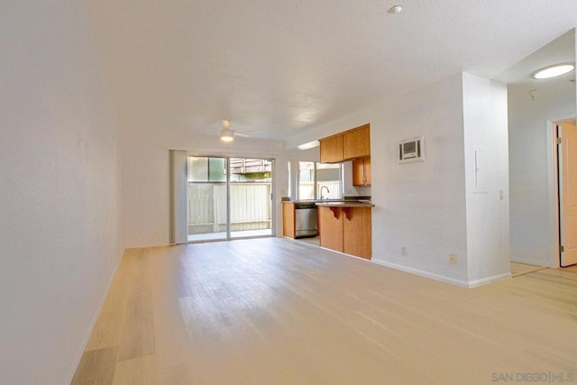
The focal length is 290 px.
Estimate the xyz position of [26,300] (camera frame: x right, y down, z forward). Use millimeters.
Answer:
(-999, 413, 1095)

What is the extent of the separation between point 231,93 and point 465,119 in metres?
2.84

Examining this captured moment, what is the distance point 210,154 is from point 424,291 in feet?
17.1

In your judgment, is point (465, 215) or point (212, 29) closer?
point (212, 29)

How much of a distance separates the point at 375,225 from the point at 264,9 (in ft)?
10.7

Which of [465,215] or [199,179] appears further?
[199,179]

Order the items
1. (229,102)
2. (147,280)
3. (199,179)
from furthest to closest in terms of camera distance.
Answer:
(199,179) → (229,102) → (147,280)

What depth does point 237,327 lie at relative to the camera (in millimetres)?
2232

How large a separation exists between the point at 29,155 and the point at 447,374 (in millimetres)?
2317

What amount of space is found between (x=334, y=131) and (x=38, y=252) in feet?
15.8

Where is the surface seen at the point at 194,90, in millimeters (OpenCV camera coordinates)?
(-1201, -1298, 3656)

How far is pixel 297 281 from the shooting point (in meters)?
3.38

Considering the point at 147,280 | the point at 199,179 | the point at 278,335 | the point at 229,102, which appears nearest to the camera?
the point at 278,335

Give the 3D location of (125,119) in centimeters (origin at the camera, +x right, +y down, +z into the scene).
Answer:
(-272, -122, 479)

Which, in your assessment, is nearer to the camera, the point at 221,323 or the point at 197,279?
the point at 221,323

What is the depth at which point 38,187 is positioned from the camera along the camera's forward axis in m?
1.25

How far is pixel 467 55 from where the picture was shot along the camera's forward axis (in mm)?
2834

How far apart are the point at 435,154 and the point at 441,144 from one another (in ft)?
0.43

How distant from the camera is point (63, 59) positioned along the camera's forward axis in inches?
63.9

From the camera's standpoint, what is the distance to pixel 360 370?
1675mm

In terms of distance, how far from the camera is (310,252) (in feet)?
16.8

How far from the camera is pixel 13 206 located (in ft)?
3.32

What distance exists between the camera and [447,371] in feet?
5.43
